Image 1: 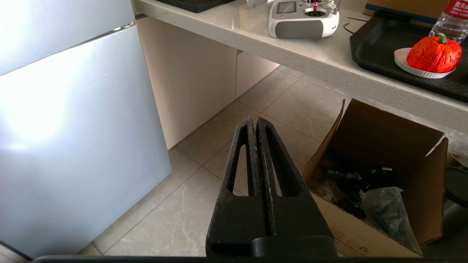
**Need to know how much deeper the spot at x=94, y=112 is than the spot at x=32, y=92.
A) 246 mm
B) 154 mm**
B

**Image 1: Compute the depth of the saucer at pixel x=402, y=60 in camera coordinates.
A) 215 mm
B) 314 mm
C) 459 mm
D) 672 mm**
C

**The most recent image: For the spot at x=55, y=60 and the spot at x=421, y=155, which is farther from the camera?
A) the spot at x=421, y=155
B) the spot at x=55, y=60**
A

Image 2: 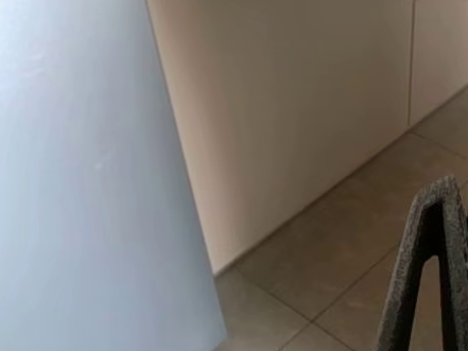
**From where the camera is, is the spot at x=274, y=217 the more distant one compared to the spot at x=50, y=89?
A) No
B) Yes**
B

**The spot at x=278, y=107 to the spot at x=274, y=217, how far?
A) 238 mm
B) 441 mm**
A

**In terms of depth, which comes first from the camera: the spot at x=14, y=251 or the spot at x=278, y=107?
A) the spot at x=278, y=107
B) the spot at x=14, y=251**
B

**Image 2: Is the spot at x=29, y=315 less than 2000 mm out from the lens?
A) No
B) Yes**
B

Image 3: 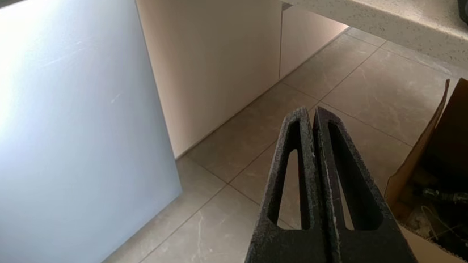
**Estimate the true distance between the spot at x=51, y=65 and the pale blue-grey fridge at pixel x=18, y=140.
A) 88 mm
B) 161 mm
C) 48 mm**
B

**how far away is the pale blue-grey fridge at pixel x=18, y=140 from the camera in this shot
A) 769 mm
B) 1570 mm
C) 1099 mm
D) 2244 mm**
A

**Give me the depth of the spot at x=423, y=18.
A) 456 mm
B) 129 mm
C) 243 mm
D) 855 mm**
A

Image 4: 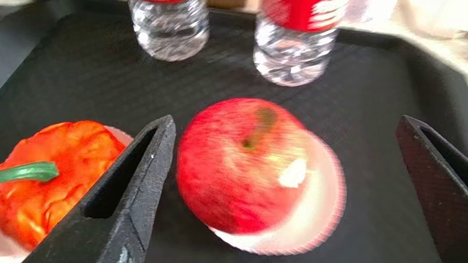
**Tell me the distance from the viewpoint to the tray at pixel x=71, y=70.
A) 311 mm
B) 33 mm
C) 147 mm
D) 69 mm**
A

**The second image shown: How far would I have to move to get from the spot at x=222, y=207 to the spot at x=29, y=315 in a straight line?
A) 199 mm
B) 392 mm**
B

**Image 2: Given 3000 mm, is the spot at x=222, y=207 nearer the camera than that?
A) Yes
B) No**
A

